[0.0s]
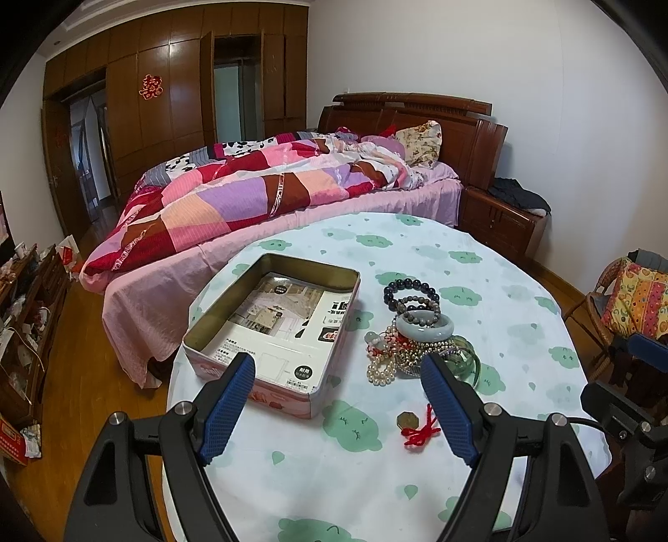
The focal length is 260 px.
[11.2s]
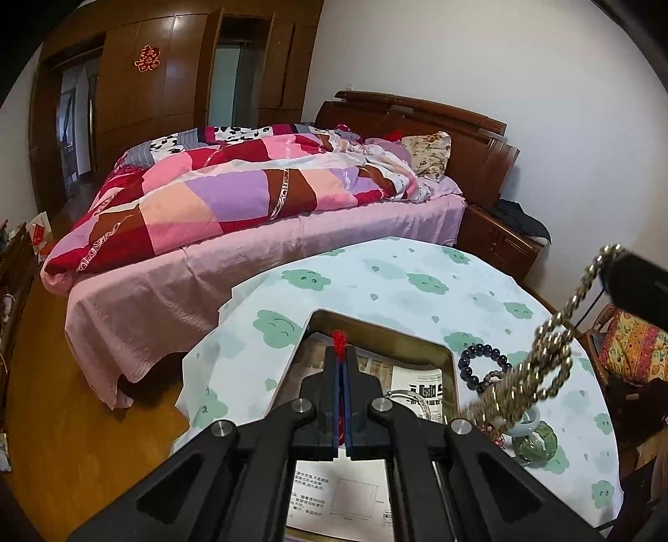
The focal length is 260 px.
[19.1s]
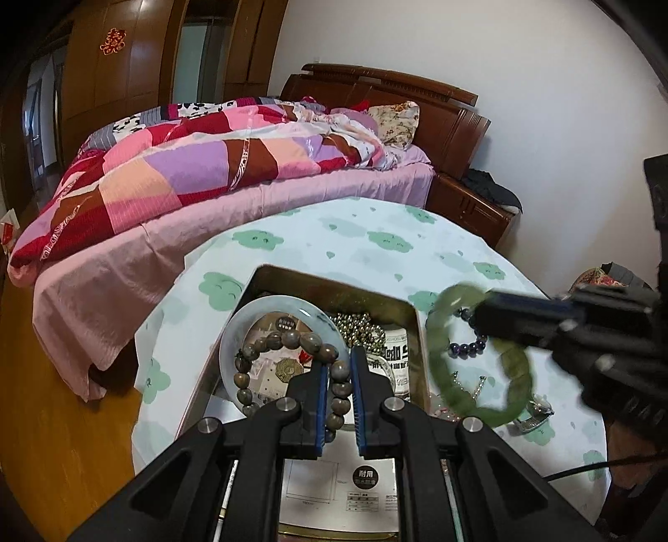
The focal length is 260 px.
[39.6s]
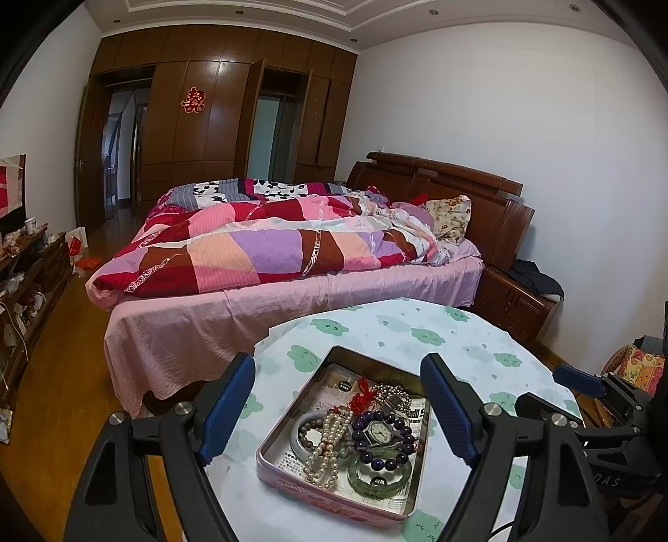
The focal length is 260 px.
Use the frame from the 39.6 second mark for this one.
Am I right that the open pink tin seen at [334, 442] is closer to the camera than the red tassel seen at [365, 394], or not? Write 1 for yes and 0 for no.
1
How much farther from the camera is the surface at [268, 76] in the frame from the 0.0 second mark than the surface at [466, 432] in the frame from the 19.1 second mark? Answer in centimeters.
223.7 cm
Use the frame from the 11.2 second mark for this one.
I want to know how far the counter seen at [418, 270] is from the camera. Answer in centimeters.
40.7 cm
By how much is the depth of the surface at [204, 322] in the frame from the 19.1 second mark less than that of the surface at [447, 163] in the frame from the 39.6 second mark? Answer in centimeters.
163.8 cm
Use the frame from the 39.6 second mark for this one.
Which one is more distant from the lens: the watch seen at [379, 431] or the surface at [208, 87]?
The surface at [208, 87]
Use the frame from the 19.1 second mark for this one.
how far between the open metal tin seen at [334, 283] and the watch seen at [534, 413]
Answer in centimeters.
25.5 cm
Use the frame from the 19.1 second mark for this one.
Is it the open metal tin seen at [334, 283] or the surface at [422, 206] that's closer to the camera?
The open metal tin seen at [334, 283]
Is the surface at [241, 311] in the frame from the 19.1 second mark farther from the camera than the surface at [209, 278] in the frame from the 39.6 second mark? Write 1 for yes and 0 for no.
0
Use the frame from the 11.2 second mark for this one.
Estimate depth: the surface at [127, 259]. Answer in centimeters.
50.1 cm
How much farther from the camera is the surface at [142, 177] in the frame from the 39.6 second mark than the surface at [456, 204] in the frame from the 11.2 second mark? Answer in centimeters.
79.9 cm
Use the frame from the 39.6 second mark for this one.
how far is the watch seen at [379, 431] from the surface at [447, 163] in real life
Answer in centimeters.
218.7 cm
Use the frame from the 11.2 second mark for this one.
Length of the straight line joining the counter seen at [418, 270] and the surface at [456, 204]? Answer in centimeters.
117.9 cm
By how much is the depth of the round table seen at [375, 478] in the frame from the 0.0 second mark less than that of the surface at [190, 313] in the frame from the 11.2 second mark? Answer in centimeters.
47.0 cm
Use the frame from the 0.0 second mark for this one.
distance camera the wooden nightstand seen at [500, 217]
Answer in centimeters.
124.0 cm
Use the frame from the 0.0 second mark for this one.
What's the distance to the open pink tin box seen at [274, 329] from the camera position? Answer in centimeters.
30.9 cm
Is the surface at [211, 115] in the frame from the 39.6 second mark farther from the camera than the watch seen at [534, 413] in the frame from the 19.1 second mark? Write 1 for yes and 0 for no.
1
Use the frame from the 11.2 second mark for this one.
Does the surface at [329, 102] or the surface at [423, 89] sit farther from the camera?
The surface at [329, 102]
